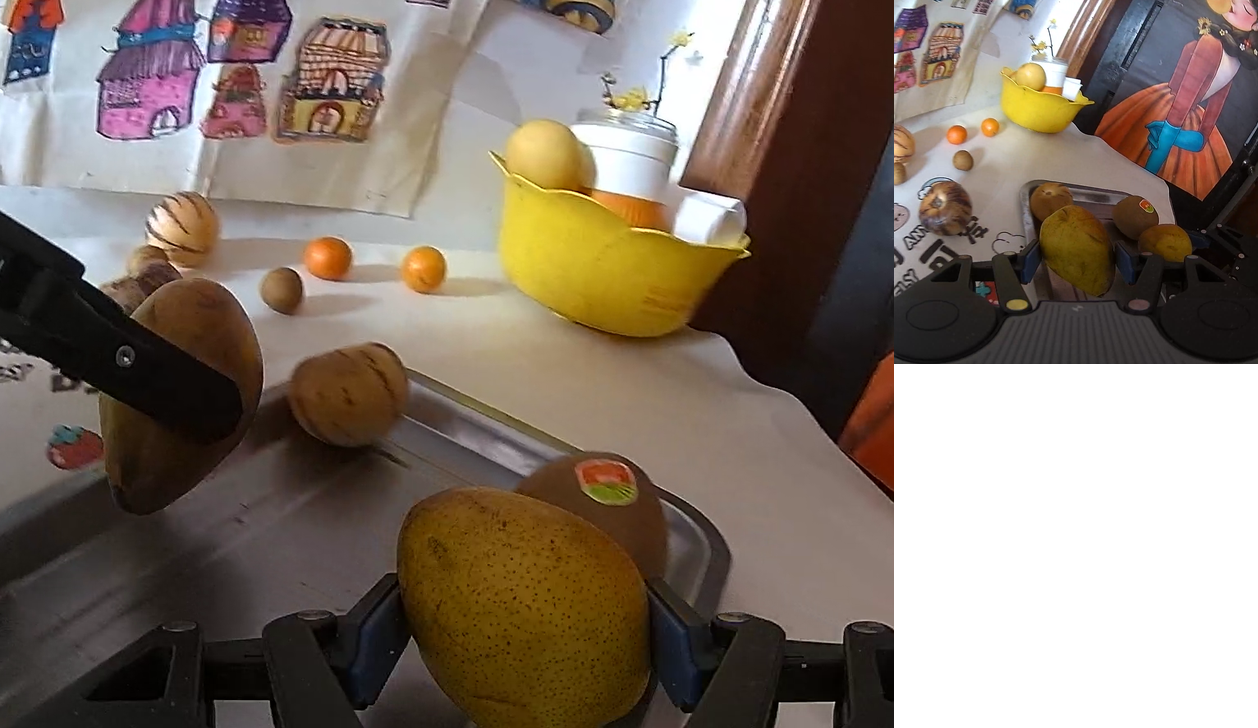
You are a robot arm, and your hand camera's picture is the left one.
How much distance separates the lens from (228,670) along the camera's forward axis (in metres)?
0.081

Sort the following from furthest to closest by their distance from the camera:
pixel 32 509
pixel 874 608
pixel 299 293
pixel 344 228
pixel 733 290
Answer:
pixel 733 290 → pixel 344 228 → pixel 299 293 → pixel 874 608 → pixel 32 509

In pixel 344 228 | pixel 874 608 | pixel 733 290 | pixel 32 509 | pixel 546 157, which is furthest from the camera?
pixel 733 290

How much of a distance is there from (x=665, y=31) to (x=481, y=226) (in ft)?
0.882

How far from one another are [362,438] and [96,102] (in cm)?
33.2

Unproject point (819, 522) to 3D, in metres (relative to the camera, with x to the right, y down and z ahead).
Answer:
(0.211, 0.086, 0.294)

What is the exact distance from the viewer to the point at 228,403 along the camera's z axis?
15.3cm

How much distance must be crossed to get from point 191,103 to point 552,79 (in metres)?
0.307

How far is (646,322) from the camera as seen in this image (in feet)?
1.422

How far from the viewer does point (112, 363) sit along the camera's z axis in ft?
0.390

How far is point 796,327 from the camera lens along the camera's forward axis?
2.077 ft

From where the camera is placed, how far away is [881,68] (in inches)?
18.47

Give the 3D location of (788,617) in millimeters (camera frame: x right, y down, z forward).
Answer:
(148, 108, 220)

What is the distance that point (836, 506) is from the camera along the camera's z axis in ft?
1.027

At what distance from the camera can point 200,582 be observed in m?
0.177

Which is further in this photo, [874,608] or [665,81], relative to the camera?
[665,81]

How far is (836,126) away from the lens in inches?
19.14

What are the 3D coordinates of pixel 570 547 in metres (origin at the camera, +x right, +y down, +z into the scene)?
(0.024, 0.035, 0.113)

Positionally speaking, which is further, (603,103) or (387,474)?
(603,103)

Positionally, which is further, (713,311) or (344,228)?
(713,311)

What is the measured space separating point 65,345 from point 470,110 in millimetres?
454

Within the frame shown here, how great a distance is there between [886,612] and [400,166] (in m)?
0.469

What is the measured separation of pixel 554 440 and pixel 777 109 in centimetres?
39.2
